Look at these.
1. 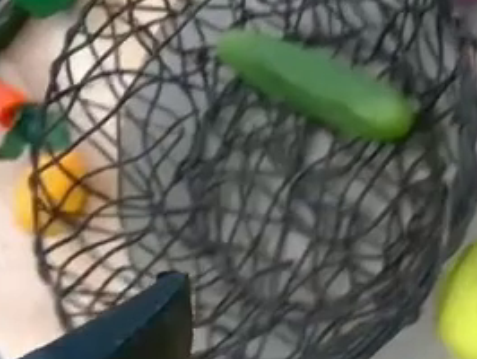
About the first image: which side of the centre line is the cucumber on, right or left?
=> Right
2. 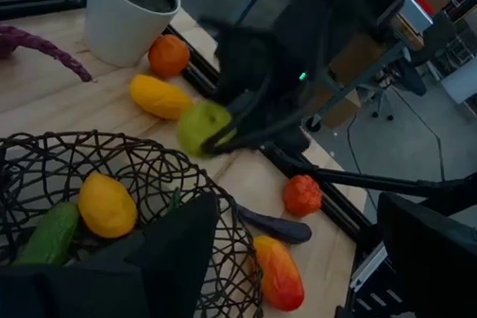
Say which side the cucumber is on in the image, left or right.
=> Left
